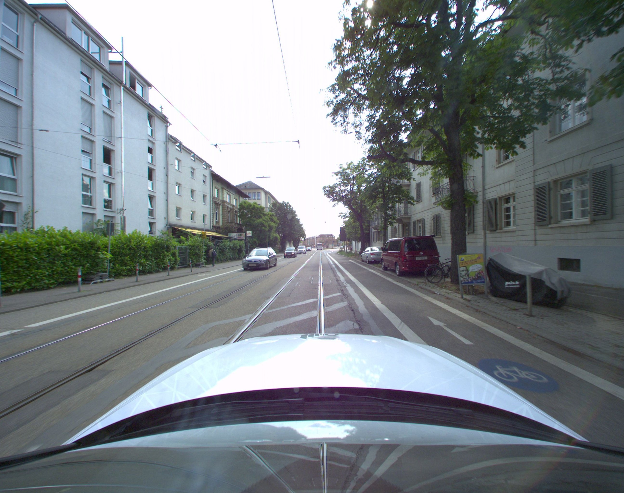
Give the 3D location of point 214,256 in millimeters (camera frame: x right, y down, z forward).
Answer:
(-9164, 993, 21028)

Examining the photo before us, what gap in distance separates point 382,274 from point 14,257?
15067 mm

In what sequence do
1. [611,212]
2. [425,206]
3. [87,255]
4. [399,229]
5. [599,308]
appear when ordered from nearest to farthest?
[599,308]
[611,212]
[87,255]
[425,206]
[399,229]

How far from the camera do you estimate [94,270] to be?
11125 millimetres

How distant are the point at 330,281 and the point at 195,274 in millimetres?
9579

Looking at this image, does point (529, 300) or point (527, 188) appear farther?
point (527, 188)

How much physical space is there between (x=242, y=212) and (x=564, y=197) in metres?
41.3

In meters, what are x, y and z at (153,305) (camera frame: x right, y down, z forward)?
(-4.31, 1.57, 6.16)

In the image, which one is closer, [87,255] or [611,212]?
[611,212]

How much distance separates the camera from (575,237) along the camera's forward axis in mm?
8215

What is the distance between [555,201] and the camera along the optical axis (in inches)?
354

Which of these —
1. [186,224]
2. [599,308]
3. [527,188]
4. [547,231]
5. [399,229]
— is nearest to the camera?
[599,308]

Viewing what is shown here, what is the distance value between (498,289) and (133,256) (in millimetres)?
17262

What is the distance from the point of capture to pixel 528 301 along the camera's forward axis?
19.4 feet

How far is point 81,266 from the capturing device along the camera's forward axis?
10.7 meters

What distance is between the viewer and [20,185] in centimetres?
1325

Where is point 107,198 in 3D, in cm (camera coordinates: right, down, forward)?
(-1673, -367, 1866)

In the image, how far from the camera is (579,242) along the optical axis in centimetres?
810

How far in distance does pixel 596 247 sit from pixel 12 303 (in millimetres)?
18140

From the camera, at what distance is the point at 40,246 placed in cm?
917

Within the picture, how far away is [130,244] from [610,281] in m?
20.6

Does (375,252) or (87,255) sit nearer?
(87,255)

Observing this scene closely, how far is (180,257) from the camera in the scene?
18993 millimetres
